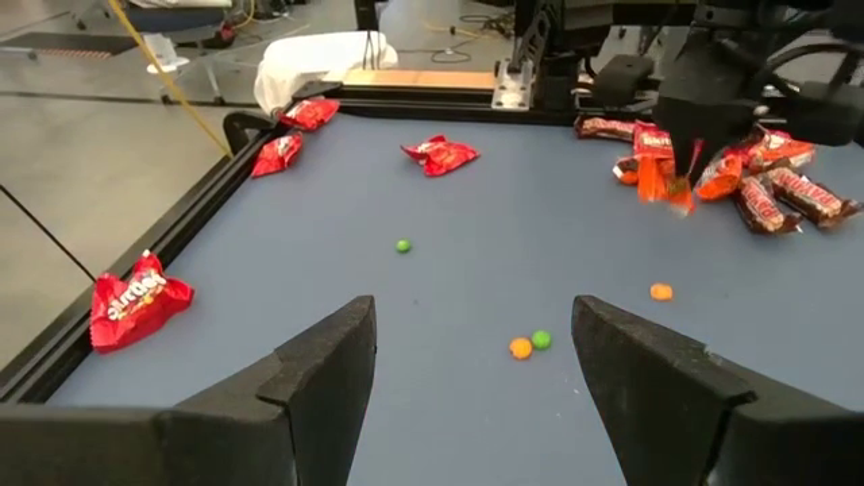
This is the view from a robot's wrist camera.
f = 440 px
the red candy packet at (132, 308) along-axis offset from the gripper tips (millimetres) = 214
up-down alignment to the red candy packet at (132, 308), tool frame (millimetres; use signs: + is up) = -110
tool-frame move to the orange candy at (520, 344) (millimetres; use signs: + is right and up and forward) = (53, -127, 189)
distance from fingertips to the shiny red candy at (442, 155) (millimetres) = 430
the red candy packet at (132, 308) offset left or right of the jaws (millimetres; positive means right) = -255
